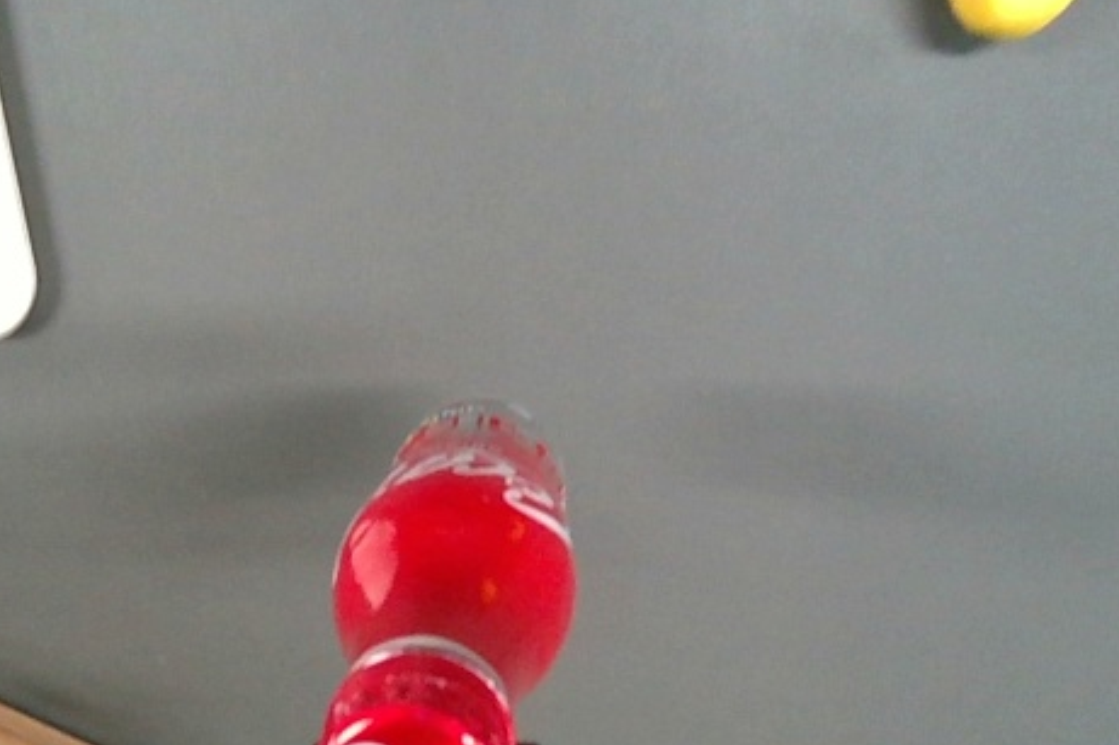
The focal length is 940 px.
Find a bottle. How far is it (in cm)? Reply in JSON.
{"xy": [455, 583], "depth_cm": 17.0}
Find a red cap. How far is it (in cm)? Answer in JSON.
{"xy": [418, 743], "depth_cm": 12.5}
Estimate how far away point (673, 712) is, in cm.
54.9
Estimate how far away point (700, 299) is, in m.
0.455
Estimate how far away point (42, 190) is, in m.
0.449
